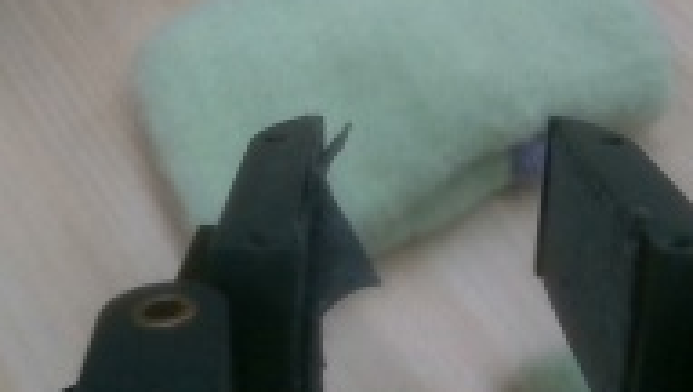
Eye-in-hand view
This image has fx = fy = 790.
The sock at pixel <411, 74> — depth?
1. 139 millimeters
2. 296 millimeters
1. 139 millimeters
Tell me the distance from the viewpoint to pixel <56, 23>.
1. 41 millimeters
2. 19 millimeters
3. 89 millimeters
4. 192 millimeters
4. 192 millimeters
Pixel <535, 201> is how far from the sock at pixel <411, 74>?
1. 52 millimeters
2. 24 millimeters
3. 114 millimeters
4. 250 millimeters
1. 52 millimeters
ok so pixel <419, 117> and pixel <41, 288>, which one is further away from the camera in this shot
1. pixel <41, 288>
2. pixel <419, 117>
1. pixel <41, 288>
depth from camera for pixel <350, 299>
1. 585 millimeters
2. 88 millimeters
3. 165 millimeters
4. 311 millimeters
3. 165 millimeters
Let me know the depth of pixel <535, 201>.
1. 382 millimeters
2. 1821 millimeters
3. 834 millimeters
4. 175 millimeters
4. 175 millimeters
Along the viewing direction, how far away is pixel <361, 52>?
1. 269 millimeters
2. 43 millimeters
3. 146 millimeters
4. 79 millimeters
3. 146 millimeters
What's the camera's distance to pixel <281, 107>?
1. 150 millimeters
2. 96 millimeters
1. 150 millimeters
